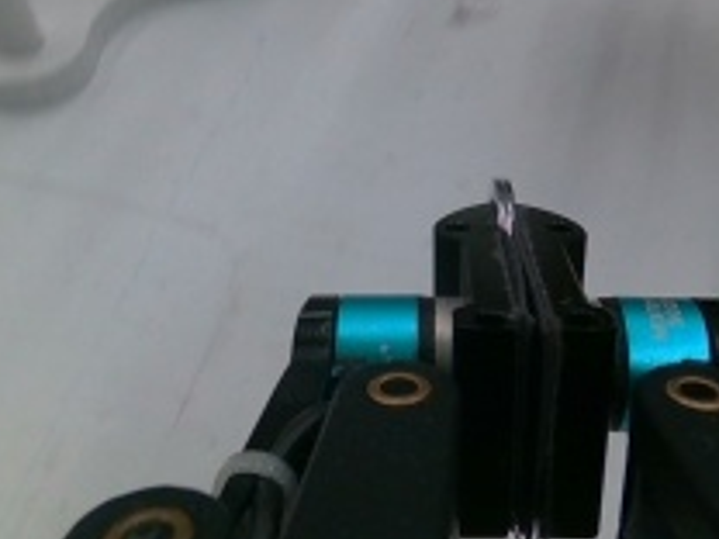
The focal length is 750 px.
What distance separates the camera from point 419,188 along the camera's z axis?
311 millimetres

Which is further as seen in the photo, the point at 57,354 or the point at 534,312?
the point at 57,354

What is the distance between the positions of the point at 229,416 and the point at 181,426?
0.051 feet

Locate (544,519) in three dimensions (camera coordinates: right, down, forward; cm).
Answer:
(2.1, 2.9, 8.5)

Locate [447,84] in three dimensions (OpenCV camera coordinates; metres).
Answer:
(0.042, -0.087, 0.348)

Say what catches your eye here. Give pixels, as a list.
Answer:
- carabiner (502, 198)

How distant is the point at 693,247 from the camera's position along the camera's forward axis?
29.7 cm

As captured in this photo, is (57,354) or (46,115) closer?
(57,354)

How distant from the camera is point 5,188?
1.005 ft

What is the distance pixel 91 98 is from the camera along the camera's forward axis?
0.336 metres

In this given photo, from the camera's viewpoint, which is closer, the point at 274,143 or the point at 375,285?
the point at 375,285

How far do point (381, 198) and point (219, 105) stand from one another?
0.288ft

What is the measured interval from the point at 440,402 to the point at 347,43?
316mm

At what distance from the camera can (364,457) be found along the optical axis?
0.063 metres

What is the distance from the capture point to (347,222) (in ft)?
0.985

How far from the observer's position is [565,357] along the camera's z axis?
0.080 m

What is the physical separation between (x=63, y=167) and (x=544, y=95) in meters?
0.213

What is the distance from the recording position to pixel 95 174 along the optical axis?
12.28 inches
